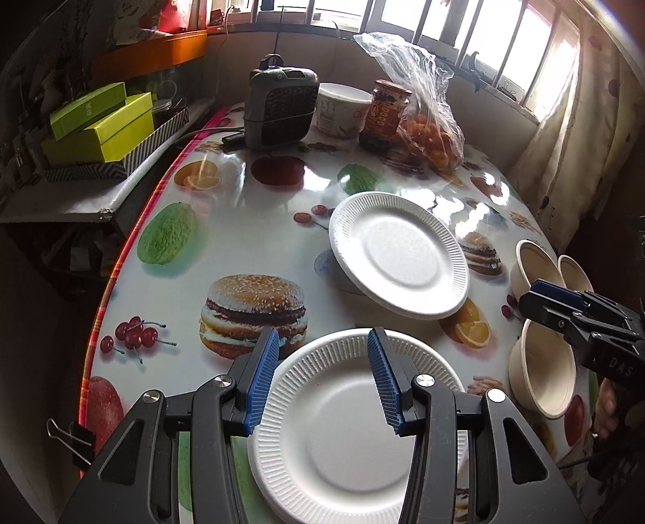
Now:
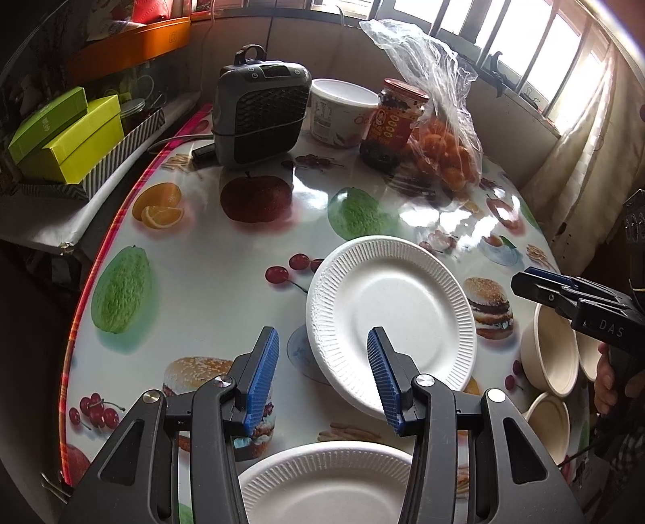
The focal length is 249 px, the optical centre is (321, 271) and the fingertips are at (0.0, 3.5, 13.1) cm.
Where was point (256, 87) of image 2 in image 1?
[280, 85]
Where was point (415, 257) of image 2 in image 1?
[410, 208]
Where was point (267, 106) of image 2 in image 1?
[288, 100]
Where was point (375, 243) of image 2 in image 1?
[376, 196]
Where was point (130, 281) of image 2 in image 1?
[177, 226]
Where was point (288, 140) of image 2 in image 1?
[302, 128]
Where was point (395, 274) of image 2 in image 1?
[395, 219]
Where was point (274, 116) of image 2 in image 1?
[293, 109]
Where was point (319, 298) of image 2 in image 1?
[337, 230]
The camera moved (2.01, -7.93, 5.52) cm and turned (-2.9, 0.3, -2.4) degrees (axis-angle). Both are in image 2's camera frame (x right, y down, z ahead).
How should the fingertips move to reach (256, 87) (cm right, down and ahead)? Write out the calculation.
Match in image 1: (280, 85)
Lens distortion: too large to triangulate
Depth ≈ 18.9 cm
Right of the camera ≈ -6.4 cm
Down from the camera ≈ -18.1 cm
From the fingertips = (right, down, depth) − fingertips = (-6.4, -18.1, 18.9) − (0.0, 3.5, 13.1) = (-6.4, -21.6, 5.8) cm
Between the fingers? no
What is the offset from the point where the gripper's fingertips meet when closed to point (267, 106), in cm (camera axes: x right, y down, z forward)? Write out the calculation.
Match in image 1: (288, 100)
Lens distortion: too large to triangulate
Depth ≈ 21.7 cm
Right of the camera ≈ -5.7 cm
Down from the camera ≈ -17.6 cm
From the fingertips = (right, down, depth) − fingertips = (-5.7, -17.6, 21.7) − (0.0, 3.5, 13.1) = (-5.7, -21.1, 8.6) cm
Between the fingers? no
